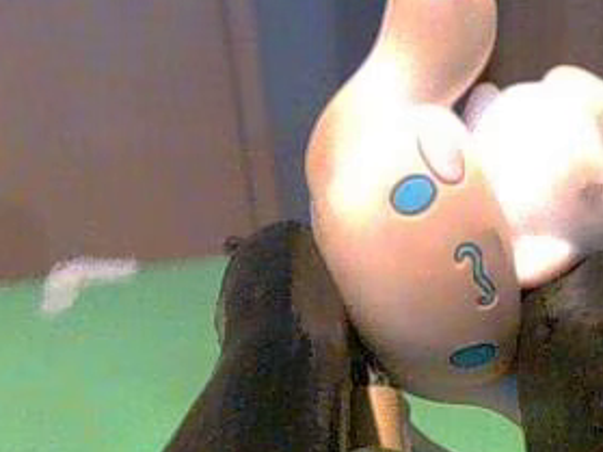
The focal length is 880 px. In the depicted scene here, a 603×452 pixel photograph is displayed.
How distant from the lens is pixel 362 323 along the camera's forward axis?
85mm

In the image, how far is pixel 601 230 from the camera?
3.27 inches

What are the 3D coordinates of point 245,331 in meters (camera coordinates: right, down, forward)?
(-0.005, 0.009, 0.075)

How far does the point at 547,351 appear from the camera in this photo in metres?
0.078

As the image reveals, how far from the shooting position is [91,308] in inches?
17.51

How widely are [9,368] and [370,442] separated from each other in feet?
1.166

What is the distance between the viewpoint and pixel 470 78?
87mm

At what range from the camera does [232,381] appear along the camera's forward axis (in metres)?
0.070

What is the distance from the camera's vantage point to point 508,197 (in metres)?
0.083

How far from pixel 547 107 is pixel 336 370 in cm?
3.4

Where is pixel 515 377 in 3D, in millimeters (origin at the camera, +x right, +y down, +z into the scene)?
(22, 15, 88)

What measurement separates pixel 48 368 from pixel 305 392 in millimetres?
359

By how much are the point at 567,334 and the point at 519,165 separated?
0.017 metres

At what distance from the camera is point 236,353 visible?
7.4cm

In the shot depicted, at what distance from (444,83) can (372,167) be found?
1.2cm

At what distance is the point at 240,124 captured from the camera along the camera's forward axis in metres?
1.083

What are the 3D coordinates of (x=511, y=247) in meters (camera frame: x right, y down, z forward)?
(0.020, 0.002, 0.082)

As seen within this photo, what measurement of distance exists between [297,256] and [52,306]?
1.270ft
